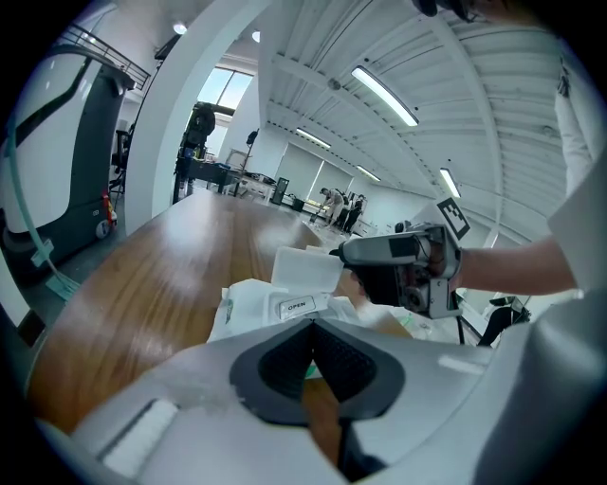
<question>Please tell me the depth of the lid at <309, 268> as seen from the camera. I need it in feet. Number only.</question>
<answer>0.5</answer>
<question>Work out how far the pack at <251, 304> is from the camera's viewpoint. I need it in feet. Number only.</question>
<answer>0.5</answer>
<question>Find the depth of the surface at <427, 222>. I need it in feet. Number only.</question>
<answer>0.5</answer>
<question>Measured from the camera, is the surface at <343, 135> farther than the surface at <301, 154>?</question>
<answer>no</answer>
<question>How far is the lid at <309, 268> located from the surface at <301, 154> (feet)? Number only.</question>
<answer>19.6</answer>
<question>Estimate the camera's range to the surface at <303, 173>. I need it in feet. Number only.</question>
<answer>17.3</answer>
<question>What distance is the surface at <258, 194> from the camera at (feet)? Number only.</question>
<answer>17.1</answer>
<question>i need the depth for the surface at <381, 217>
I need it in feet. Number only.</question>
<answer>15.9</answer>
